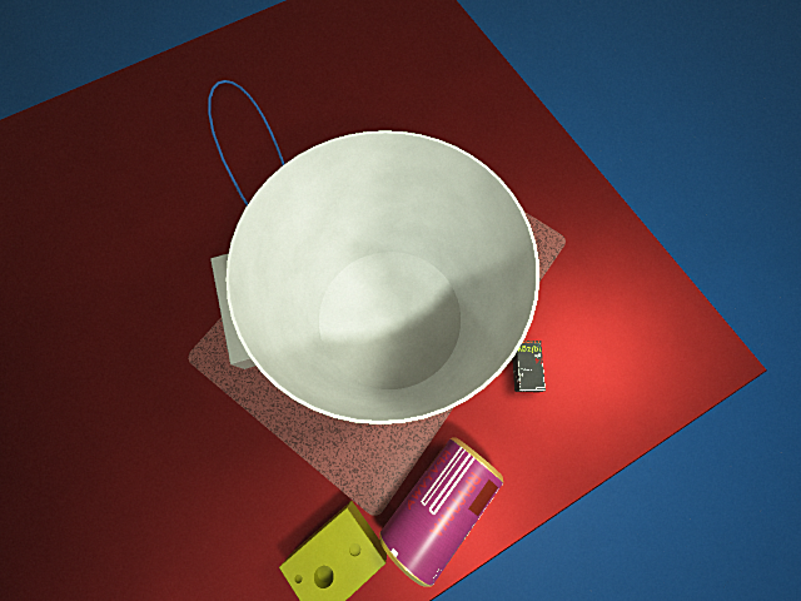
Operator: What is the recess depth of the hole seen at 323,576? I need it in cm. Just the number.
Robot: 1.5
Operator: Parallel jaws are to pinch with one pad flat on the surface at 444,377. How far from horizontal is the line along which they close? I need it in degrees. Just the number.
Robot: 16
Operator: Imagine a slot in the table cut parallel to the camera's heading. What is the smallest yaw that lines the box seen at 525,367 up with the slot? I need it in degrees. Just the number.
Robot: 2
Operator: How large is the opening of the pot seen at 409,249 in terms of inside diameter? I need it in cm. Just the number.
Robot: 24.1
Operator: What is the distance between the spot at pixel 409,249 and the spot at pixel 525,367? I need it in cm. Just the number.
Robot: 19.6
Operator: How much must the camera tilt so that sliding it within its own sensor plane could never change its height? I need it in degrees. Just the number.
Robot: 17
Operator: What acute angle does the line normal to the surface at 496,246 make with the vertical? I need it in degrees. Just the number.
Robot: 81
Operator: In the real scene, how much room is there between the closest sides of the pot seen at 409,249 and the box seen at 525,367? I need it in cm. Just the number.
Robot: 5.2
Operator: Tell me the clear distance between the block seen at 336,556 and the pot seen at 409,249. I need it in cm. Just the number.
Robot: 10.3
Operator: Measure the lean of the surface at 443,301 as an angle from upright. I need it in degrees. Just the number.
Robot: 90
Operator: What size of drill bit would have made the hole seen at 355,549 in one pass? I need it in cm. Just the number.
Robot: 1.1
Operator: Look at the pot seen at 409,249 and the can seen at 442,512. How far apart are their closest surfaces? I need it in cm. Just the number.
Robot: 5.1
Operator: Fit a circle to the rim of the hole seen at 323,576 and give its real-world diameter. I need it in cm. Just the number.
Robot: 1.9
